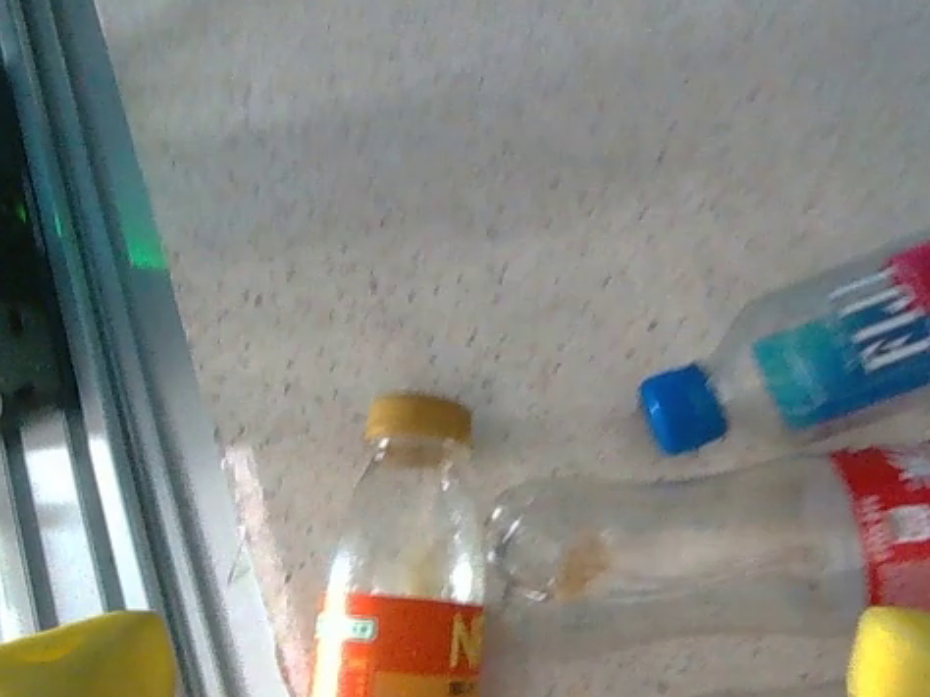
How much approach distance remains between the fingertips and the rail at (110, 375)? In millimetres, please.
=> roughly 239 millimetres
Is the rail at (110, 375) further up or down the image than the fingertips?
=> up
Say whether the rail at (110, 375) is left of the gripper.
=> yep
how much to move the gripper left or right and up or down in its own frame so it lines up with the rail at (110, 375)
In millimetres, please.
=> left by 178 millimetres, down by 86 millimetres
